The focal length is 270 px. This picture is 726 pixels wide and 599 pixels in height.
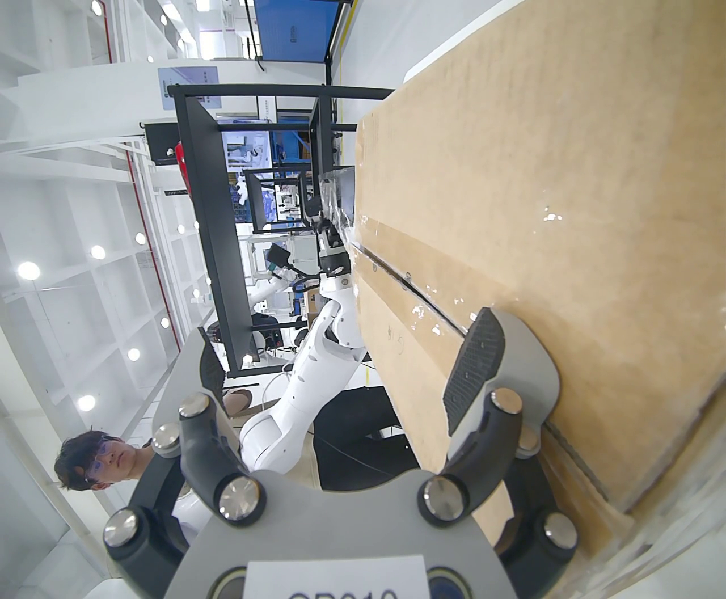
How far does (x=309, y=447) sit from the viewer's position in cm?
96.7

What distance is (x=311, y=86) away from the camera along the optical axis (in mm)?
632

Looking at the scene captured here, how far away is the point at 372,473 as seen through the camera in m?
0.91

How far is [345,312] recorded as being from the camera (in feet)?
1.57

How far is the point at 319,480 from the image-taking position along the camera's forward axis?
86.9 centimetres

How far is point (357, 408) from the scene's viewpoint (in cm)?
102.7

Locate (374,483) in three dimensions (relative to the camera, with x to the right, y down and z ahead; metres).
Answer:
(0.060, 0.564, 0.885)

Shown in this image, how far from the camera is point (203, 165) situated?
0.71 metres

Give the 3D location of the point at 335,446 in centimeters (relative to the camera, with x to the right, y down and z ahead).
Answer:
(-7.2, 49.0, 97.4)

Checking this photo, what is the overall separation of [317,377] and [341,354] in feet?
0.21

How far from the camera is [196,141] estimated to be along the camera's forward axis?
2.194 ft

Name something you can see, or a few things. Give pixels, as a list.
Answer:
- box (567,170)
